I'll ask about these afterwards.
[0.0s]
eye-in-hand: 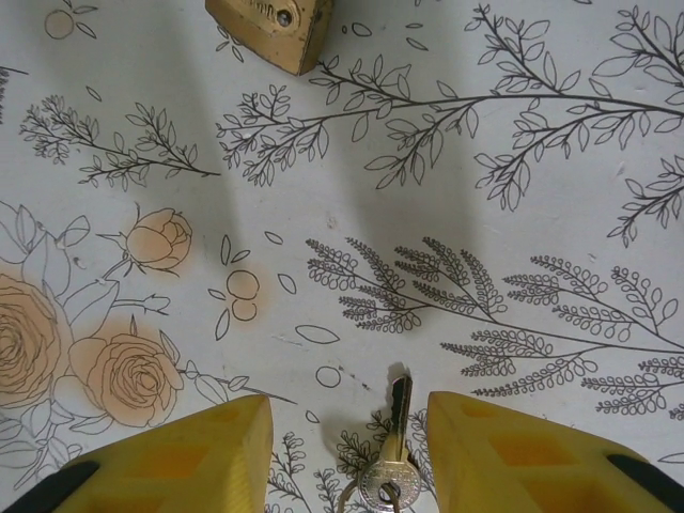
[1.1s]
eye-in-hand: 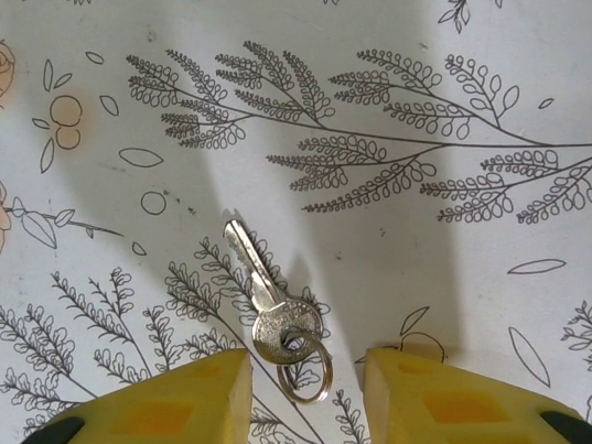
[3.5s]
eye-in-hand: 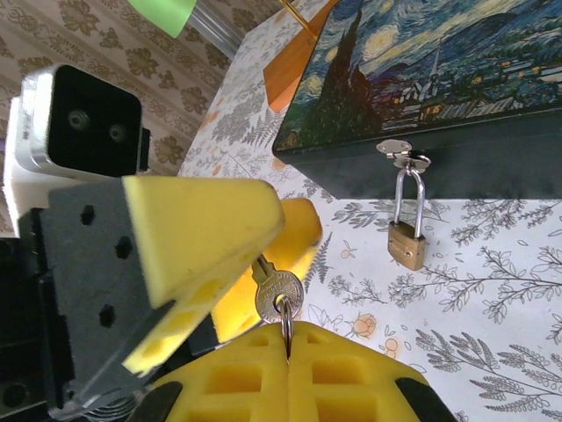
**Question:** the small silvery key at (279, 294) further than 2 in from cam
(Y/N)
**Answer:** Y

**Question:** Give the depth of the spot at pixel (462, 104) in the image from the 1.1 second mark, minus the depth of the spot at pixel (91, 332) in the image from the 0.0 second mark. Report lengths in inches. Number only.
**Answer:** -1.1

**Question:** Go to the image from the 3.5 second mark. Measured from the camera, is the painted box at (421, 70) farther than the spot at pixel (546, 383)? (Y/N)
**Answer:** Y

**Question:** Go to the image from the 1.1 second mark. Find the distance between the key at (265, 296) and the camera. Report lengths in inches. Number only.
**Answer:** 3.8

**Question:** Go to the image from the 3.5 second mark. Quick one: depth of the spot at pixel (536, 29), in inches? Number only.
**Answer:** 6.4

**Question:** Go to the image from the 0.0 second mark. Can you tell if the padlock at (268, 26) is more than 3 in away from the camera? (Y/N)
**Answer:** Y

